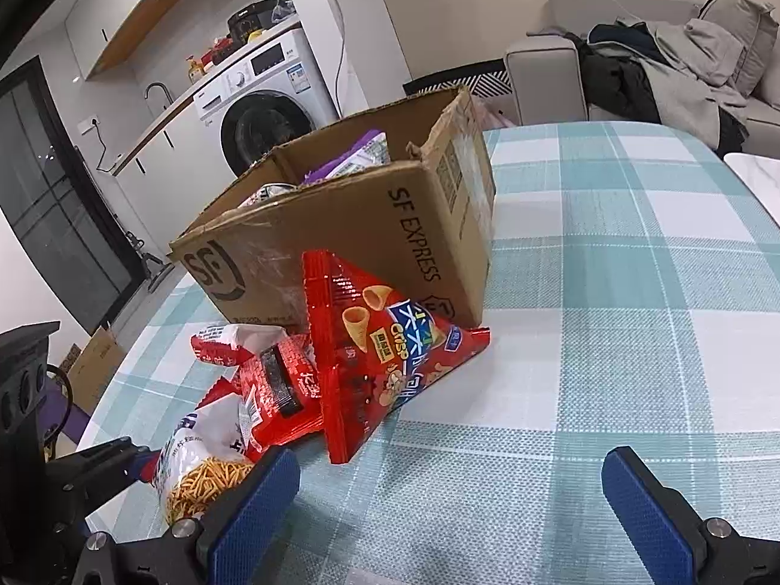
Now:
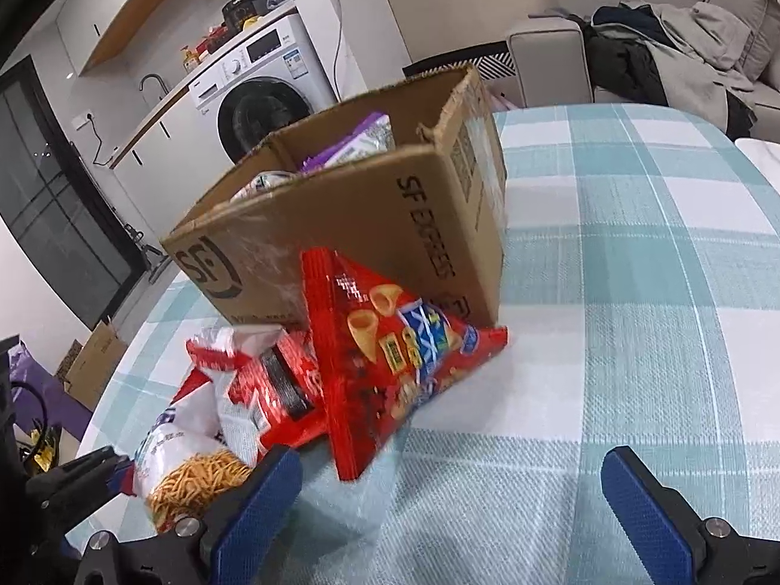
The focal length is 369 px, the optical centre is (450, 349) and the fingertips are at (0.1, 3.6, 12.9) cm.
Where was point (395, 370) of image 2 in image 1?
[384, 360]
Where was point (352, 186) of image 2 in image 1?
[348, 197]
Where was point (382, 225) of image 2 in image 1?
[375, 232]
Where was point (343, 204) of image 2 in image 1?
[341, 213]
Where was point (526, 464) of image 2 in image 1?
[504, 451]
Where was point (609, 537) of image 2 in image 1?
[587, 520]
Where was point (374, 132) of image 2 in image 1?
[371, 148]
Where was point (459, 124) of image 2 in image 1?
[446, 142]
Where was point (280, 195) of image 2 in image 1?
[284, 203]
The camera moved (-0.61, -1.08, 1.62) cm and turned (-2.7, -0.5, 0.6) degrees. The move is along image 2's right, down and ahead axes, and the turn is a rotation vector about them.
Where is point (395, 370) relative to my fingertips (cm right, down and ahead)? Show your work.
In image 1: (384, 360)
Lens distortion: small
Without the rotation = (384, 360) rotated by (2.7, 0.5, -0.6) degrees = (387, 343)
Parallax in y = 343 - 370 = -27 px
Pixels from centre = 343 - 349 = -6 px
Depth = (focal length * move down - pixels from centre * move ahead) / parallax = (369 * (-1.08) - (-6) * 1.62) / (-27) = (-398.52 - (-9.72)) / (-27) = -388.8 / (-27) = 14.4 cm
Right of the camera = (x - centre x) * depth / focal length = (395 - 450) * 14.4 / 369 = -2.1 cm
Down from the camera = (y - centre y) * depth / focal length = (370 - 349) * 14.4 / 369 = 0.8 cm
From the fingertips = (right, down, depth) - fingertips = (-2.1, 0.8, 14.4) - (0.1, 3.6, 12.9) = (-2.2, -2.8, 1.5) cm
Between the fingers? no
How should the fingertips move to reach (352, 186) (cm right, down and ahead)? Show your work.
In image 1: (348, 197)
Lens distortion: too large to triangulate
Depth by eye ~ 14.5 cm
Right of the camera ~ -4.3 cm
Down from the camera ~ -7.1 cm
From the fingertips = (right, down, depth) - fingertips = (-4.3, -7.1, 14.5) - (0.1, 3.6, 12.9) = (-4.4, -10.7, 1.6) cm
Between the fingers? no
